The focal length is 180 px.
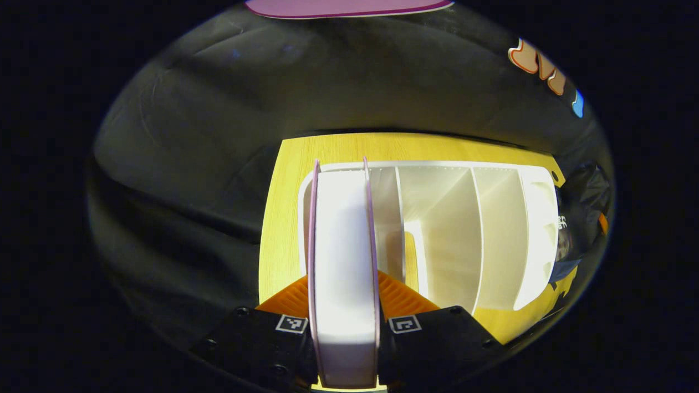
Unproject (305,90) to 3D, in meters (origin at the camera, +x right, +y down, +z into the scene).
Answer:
(-0.083, -0.230, 0.275)

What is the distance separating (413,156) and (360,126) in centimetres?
15.3

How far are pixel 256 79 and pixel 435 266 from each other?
489 millimetres

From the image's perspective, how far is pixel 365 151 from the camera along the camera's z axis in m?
0.41

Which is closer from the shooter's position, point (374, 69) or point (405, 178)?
point (405, 178)

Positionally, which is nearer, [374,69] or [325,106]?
[374,69]

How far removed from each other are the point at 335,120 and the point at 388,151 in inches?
5.98

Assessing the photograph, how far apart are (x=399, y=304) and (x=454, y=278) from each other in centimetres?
15.6

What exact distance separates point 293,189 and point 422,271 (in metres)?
0.32

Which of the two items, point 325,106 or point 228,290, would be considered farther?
point 228,290

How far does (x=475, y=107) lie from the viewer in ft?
0.87

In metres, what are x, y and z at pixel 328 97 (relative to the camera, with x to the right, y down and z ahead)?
(-0.041, -0.222, 0.298)

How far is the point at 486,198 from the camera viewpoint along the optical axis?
0.22 metres

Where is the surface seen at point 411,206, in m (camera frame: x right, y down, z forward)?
(0.090, 0.016, 0.249)

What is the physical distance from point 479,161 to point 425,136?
18.3 centimetres

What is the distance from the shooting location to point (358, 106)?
32.5cm

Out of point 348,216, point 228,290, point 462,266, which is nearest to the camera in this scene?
point 348,216

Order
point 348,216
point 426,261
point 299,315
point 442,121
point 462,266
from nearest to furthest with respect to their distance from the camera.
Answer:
point 299,315 < point 348,216 < point 462,266 < point 426,261 < point 442,121

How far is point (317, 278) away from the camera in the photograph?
9.5 cm

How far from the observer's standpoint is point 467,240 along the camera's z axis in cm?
16.8

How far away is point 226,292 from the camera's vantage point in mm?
401

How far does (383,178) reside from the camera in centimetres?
17.5

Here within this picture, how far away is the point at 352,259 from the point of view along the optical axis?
10.2 centimetres
